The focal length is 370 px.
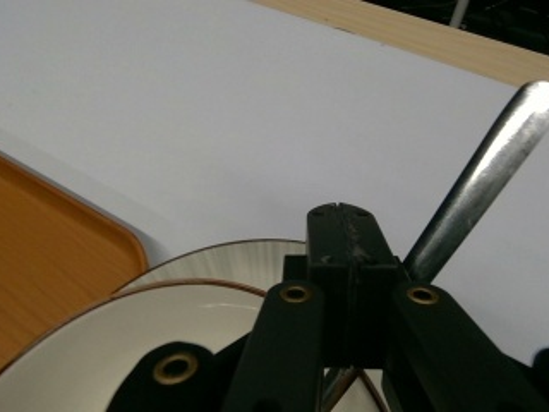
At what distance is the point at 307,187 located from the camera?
0.721 feet

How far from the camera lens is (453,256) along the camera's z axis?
192mm

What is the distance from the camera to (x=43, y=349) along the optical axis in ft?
0.342

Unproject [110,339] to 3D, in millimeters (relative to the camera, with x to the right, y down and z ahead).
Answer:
(-47, 39, 111)

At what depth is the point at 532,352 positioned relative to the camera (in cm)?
16.4

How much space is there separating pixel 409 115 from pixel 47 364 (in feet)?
0.783

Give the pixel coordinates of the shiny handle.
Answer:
(486, 175)

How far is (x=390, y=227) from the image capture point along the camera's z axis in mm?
204

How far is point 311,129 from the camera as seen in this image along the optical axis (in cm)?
24.7

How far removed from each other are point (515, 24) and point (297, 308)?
6.084 feet

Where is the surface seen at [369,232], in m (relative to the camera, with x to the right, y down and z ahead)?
(0.024, 0.007, 0.092)

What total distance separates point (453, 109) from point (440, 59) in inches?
3.16

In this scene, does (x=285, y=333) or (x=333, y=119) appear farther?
(x=333, y=119)

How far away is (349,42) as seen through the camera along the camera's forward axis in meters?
0.302

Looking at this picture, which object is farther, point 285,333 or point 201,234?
point 201,234

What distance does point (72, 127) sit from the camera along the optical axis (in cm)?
25.4

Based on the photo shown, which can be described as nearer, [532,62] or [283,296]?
[283,296]

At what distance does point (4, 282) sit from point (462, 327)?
209 millimetres
